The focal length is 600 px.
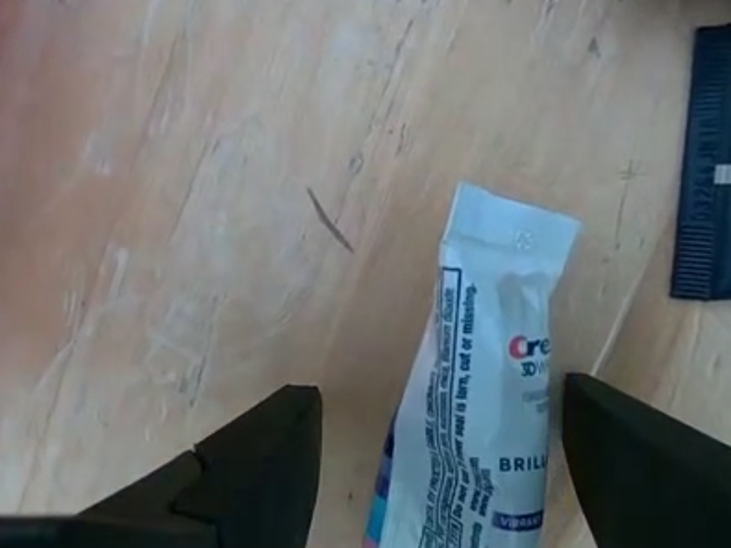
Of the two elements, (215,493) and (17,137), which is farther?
(17,137)

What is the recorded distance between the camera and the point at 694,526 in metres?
0.066

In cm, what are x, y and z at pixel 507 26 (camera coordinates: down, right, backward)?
(-3.8, 2.2, -9.2)

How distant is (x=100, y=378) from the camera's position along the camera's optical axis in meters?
0.107

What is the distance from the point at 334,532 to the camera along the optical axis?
0.104m

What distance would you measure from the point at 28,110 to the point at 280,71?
4.3 centimetres

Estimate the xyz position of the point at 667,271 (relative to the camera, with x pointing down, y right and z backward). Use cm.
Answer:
(0.0, 4.8, -9.4)

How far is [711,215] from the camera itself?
3.58 inches

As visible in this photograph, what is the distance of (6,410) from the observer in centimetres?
10.9

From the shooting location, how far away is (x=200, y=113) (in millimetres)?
99

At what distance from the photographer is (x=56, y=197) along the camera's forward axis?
0.340ft

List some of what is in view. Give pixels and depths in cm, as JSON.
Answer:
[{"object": "white mini tube", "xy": [472, 417], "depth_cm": 9.1}]

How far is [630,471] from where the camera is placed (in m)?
0.080

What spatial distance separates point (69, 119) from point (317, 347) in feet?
0.184

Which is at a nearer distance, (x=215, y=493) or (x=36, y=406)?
(x=215, y=493)

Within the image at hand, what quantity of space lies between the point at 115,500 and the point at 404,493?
4.9 centimetres
